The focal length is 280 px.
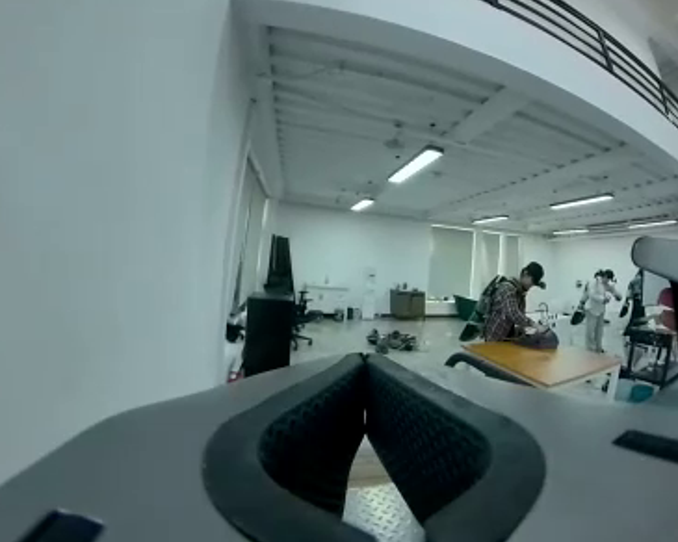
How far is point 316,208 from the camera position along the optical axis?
6.280 meters

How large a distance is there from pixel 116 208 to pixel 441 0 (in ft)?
6.038

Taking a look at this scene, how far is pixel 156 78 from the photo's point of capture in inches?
25.71

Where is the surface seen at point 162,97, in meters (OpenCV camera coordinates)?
(-0.594, -0.544, 0.724)

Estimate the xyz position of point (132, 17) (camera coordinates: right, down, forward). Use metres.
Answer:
(-0.542, -0.604, 0.435)

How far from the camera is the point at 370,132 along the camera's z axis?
9.245 feet

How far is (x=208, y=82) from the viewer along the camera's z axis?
3.438 ft

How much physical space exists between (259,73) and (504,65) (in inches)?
63.48

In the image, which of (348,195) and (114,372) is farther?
(348,195)

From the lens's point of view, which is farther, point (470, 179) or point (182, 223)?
point (470, 179)

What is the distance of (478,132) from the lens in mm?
2151

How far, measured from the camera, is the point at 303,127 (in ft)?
9.307

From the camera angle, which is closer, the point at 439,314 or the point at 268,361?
the point at 268,361

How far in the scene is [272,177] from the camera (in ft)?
14.460

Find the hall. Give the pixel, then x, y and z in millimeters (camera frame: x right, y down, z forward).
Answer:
(530,349), at (1714, 780, 2236)

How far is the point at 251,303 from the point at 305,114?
1927 millimetres

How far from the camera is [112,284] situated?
2.253ft

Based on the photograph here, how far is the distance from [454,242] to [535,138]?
4.561 m
